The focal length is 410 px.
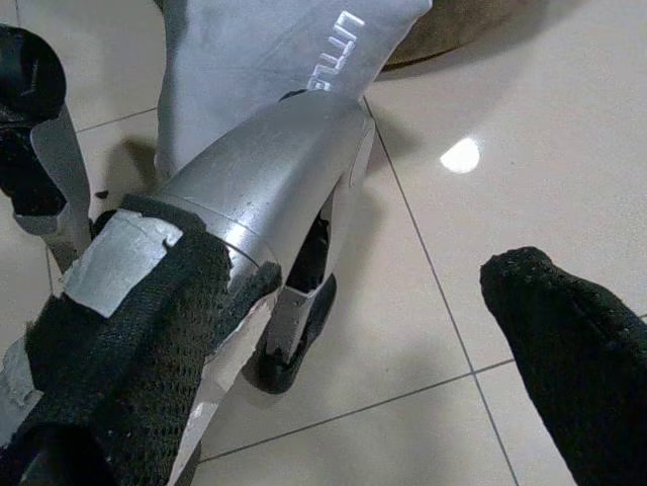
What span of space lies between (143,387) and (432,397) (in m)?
0.611

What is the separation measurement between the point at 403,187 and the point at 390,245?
10.2 centimetres

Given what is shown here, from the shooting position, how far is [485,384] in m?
0.602

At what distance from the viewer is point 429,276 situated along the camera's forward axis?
2.119 ft

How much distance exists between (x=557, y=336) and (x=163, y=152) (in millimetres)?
523

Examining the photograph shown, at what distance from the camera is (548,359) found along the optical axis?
0.261 ft

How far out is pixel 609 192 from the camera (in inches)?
25.92

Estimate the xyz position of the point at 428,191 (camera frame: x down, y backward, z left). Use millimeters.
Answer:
(-84, -677, -175)

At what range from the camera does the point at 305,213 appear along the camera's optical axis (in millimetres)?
251

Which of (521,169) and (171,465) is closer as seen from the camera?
(171,465)

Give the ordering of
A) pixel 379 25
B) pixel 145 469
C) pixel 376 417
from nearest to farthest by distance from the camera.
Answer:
1. pixel 145 469
2. pixel 379 25
3. pixel 376 417

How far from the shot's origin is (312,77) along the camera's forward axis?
0.415 meters

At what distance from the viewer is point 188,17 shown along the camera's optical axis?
16.07 inches

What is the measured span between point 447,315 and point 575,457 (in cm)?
58.1

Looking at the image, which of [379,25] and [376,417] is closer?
[379,25]

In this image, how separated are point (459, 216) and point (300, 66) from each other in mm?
378

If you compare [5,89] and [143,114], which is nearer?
[5,89]

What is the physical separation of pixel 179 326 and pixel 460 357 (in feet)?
1.999

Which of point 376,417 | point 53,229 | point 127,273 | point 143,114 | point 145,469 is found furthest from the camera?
point 143,114

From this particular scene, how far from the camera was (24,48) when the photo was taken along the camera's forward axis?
408mm

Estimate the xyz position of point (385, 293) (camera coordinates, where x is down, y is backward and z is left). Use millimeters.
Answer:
(80, -645, -99)

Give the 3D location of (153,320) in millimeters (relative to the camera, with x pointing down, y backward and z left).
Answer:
(13, -68, 28)

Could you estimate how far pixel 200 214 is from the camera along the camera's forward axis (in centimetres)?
19.8
